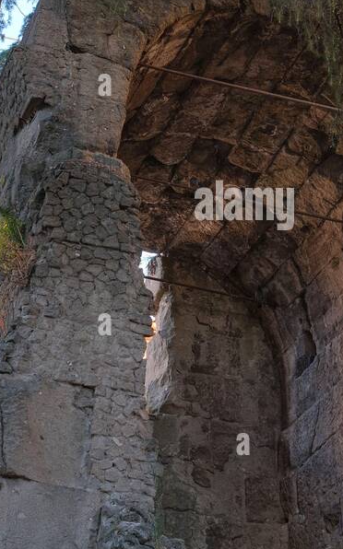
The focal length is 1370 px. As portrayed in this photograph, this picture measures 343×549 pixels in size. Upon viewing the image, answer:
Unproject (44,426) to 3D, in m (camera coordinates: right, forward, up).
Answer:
(-0.65, 7.10, -0.78)

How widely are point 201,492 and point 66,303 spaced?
3651mm

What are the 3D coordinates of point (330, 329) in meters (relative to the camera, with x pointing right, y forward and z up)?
(1.24, 10.63, -0.43)

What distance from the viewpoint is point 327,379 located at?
416 inches

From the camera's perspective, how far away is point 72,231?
778 cm

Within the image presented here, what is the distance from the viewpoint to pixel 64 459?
7.08 meters

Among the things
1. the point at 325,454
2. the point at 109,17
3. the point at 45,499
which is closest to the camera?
the point at 45,499

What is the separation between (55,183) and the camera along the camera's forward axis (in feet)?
25.9

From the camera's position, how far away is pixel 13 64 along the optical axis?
8824 mm

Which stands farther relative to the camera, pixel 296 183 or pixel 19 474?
pixel 296 183

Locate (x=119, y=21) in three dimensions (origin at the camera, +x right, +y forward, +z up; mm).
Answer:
(-333, 8759, 1620)

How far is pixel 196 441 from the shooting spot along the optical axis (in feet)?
36.2

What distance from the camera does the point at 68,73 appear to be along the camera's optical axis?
8532 mm

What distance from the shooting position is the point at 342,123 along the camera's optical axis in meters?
9.21

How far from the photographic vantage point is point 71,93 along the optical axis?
8.47m

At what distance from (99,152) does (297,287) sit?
3.31m

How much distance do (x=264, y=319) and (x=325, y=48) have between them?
3734mm

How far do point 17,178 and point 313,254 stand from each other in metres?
3.24

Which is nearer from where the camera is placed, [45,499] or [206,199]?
[45,499]

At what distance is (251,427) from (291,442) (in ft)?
1.33

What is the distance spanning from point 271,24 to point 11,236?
8.42ft

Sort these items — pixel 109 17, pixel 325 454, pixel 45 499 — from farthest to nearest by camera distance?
pixel 325 454
pixel 109 17
pixel 45 499

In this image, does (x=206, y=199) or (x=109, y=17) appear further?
(x=206, y=199)
